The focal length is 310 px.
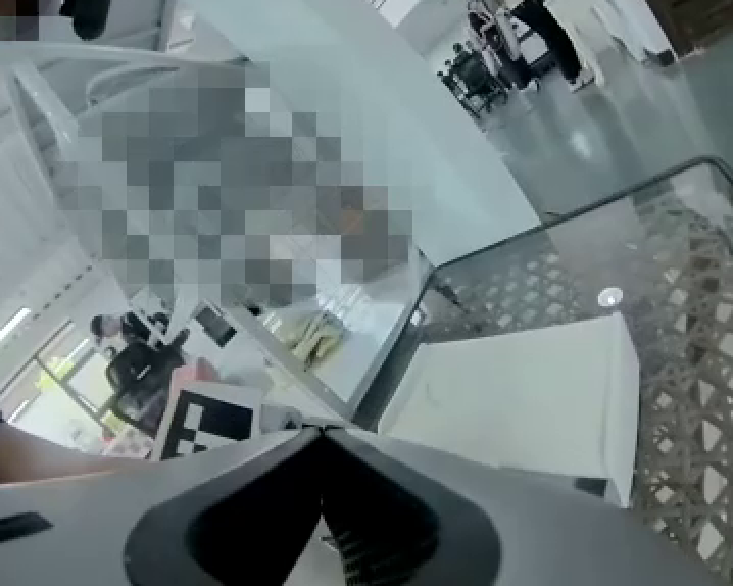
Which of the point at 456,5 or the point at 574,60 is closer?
the point at 574,60

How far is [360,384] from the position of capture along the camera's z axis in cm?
67.2

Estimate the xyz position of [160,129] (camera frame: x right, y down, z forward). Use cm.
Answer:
(-48.8, -38.9, 57.9)

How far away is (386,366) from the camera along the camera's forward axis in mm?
614

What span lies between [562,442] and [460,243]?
56.6 centimetres

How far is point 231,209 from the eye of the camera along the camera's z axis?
609 millimetres

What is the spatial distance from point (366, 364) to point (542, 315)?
0.419m

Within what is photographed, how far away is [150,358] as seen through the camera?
139.4 cm

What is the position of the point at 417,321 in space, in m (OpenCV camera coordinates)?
(0.109, 0.061, 0.662)

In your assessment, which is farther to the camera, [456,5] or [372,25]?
[456,5]

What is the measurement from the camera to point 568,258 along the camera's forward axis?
0.470 metres

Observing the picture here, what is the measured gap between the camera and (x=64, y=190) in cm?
91.7

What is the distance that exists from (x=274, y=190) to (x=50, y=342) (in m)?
5.013

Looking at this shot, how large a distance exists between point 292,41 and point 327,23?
0.311 feet

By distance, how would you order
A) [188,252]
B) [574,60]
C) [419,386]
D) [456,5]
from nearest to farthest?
[419,386] → [188,252] → [574,60] → [456,5]

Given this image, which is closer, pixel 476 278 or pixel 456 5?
pixel 476 278

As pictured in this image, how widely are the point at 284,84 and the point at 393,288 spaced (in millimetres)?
677

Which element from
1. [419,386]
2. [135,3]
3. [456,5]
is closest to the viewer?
[419,386]

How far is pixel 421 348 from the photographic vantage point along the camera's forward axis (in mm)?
437

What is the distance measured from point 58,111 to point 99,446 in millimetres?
4722

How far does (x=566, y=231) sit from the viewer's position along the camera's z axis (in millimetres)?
513

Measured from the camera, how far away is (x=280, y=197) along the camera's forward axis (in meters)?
0.672

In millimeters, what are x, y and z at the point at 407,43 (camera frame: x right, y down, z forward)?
(117, -609, 627)
